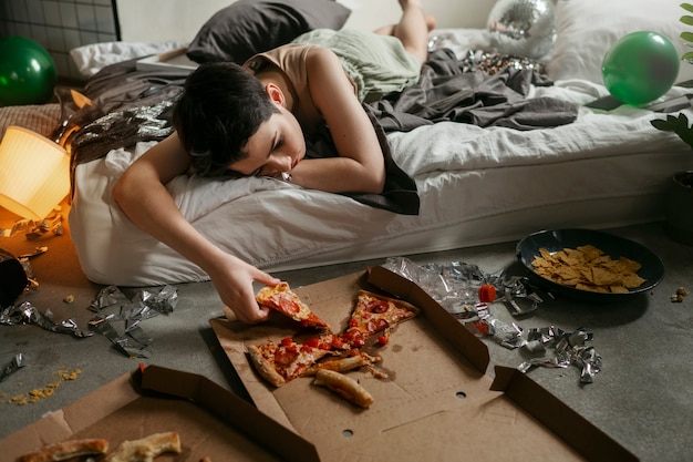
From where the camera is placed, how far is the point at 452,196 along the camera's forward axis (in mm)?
1808

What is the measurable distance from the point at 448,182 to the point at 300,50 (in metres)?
0.55

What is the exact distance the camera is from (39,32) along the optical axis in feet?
11.0

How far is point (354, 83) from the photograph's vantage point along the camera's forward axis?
1913mm

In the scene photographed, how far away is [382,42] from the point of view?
222cm

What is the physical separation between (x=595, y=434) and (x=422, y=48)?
1.72 metres

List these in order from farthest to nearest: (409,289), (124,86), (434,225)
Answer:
(124,86) > (434,225) > (409,289)

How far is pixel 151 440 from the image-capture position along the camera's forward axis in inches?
42.7

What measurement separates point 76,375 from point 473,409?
2.67 ft

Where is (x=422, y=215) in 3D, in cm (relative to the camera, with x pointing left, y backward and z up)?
(-21, -180, 4)

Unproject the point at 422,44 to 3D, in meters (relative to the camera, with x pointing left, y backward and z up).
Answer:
(-0.29, -2.45, 0.71)

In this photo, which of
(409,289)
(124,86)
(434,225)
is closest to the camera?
(409,289)

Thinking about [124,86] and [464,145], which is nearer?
[464,145]

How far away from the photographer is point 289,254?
5.73 ft

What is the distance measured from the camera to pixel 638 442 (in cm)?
123

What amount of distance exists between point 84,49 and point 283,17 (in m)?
1.01

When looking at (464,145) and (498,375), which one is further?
(464,145)

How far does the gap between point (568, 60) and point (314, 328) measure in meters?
1.60

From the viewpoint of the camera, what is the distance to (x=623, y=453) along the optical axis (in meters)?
1.04

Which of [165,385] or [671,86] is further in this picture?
[671,86]

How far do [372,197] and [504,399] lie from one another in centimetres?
68

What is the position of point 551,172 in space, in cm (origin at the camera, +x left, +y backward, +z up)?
(-60, -187, 17)

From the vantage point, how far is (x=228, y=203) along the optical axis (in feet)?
5.38
